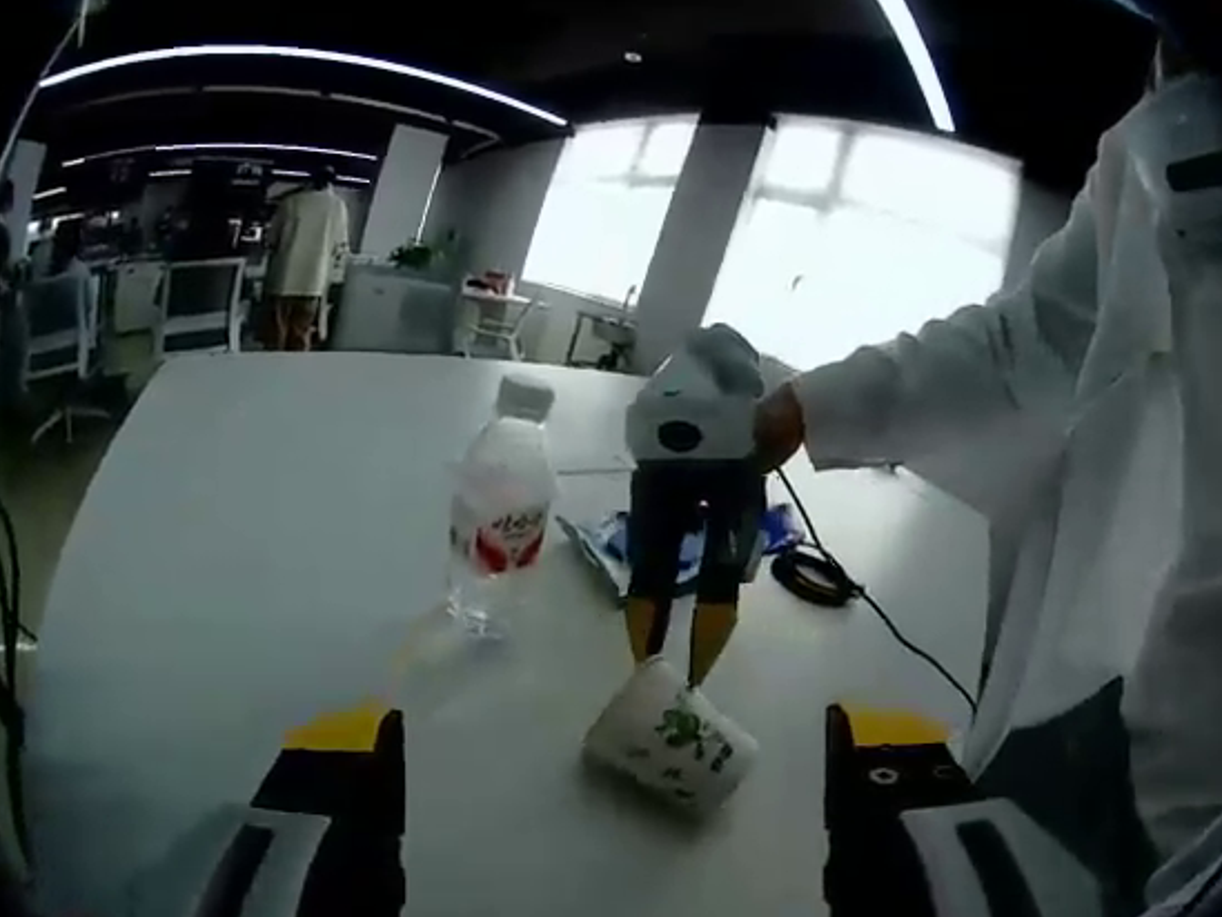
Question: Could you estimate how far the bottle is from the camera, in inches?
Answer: 10.1

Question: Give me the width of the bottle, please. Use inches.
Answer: 2.3

